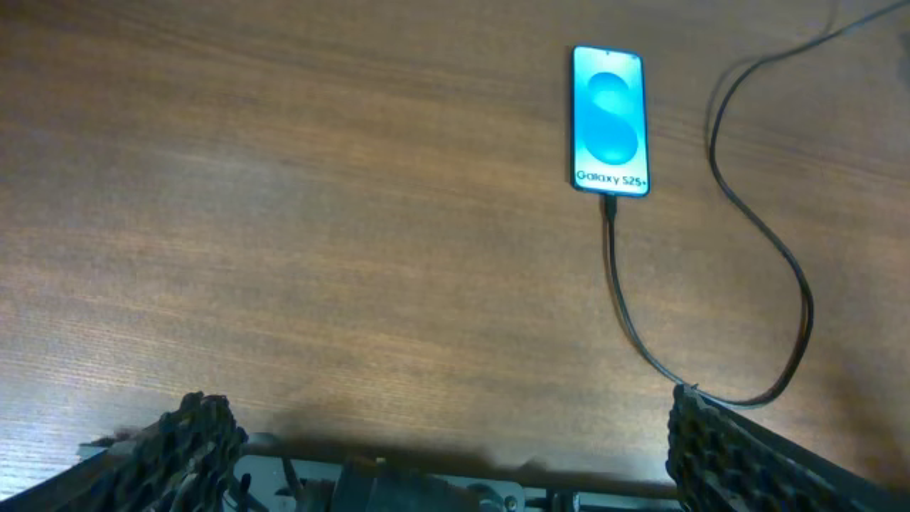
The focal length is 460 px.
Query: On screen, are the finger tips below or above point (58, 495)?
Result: above
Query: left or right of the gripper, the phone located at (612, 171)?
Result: right
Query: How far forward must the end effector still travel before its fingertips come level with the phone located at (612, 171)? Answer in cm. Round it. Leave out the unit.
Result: 35
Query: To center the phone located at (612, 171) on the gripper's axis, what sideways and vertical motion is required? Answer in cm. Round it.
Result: right 15, then down 5
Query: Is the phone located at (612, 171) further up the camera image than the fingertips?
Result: yes
